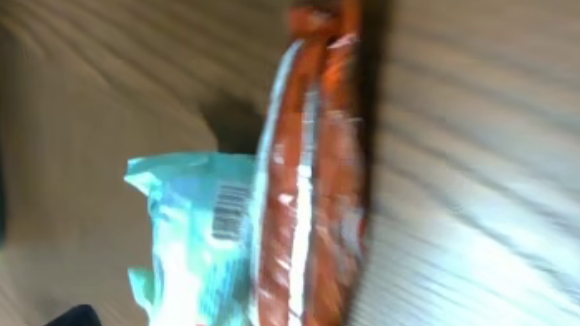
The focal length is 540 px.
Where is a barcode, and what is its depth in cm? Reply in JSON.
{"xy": [231, 202], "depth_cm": 22.3}
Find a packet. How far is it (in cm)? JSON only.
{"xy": [194, 288], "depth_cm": 23.0}
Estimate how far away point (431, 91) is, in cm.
19.2
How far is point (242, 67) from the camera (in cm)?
24.5
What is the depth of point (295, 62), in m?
0.20
